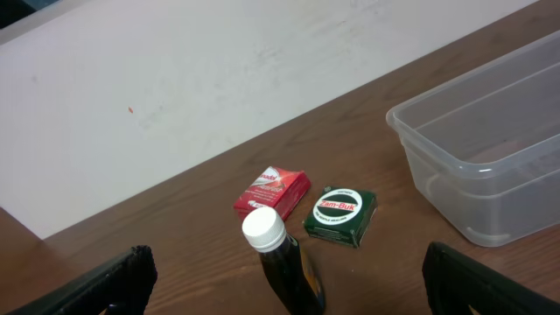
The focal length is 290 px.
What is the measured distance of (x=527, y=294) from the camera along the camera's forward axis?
0.061 m

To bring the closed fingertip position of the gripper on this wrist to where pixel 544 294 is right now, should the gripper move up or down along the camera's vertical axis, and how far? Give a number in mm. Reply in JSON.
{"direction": "down", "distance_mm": 65}

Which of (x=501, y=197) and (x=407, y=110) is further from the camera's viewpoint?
(x=407, y=110)

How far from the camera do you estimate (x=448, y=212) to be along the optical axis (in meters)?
0.274

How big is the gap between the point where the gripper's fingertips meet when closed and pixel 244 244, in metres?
0.293

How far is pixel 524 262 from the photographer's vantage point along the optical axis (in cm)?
22.5

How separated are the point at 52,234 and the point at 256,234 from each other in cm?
72.1

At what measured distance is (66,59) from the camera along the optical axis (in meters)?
0.528

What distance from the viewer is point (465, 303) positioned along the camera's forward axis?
2.98 inches

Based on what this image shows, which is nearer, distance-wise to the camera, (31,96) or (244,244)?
(244,244)

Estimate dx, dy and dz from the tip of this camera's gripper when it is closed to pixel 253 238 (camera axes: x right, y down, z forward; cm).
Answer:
(-2.0, 2.6, 11.5)

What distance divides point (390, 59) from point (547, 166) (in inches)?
18.89

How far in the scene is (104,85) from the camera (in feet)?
1.821

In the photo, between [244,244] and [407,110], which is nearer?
[407,110]

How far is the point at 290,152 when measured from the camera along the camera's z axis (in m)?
0.522

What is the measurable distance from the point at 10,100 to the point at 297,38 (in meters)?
0.570

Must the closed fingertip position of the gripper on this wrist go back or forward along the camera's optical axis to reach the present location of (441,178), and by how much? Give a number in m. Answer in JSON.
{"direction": "forward", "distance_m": 0.154}

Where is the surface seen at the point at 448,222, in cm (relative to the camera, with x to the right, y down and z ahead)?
(16.5, 6.4, 28.0)

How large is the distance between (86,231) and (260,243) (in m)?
0.578

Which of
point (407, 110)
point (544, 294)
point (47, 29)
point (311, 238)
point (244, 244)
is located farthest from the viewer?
point (47, 29)

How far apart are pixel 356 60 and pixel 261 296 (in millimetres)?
503

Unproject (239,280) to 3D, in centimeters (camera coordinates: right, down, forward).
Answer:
(-4.9, 14.1, 32.7)

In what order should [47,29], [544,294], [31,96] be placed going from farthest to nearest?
[31,96] > [47,29] > [544,294]

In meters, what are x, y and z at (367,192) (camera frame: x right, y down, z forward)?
(0.097, 0.040, 0.324)

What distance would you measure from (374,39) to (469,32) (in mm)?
223

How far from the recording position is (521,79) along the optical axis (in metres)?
0.294

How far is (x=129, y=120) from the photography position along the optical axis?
1.938 feet
